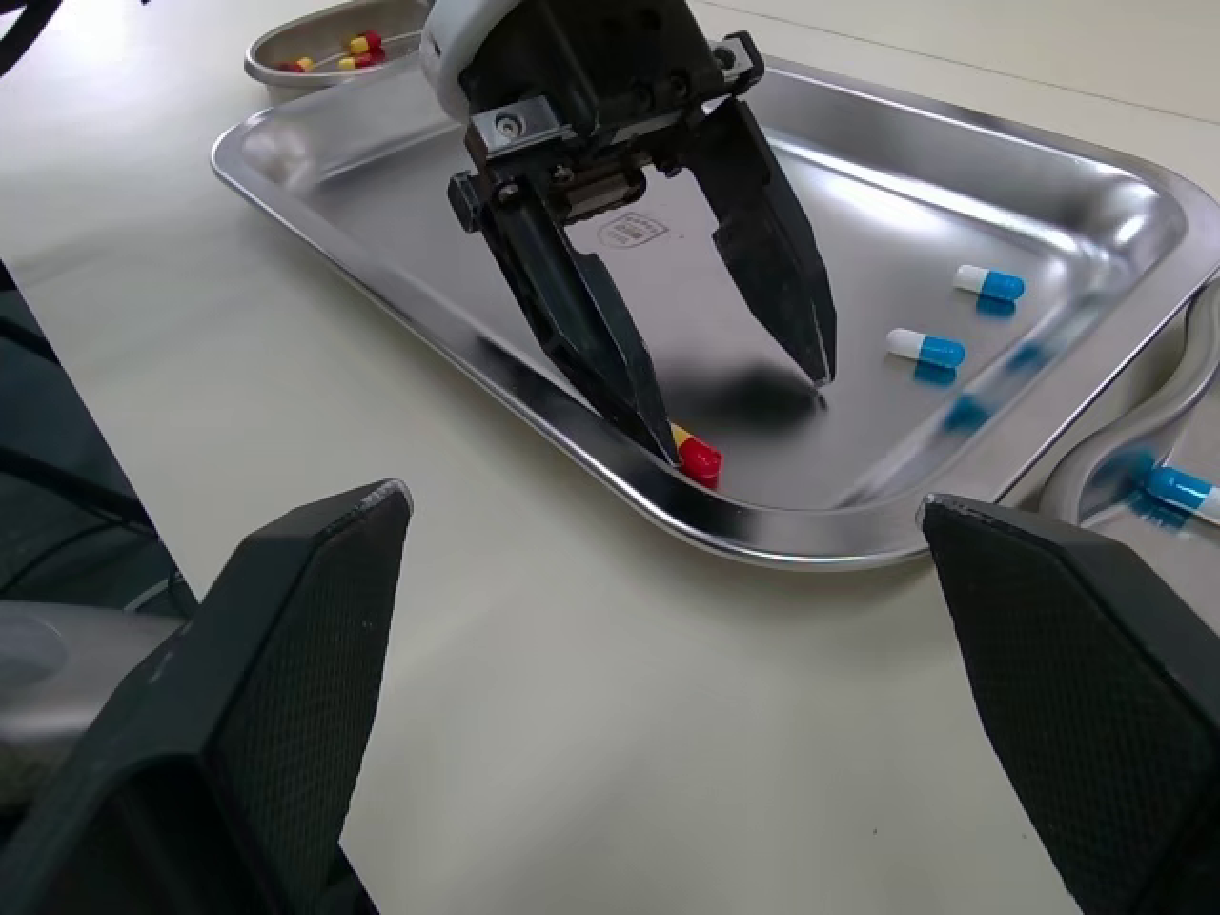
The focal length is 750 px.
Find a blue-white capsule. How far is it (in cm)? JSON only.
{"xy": [938, 351], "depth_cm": 20.4}
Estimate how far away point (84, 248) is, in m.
0.286
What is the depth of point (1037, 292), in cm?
23.2
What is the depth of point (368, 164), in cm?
32.0
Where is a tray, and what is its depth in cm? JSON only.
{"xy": [917, 189], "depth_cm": 27.5}
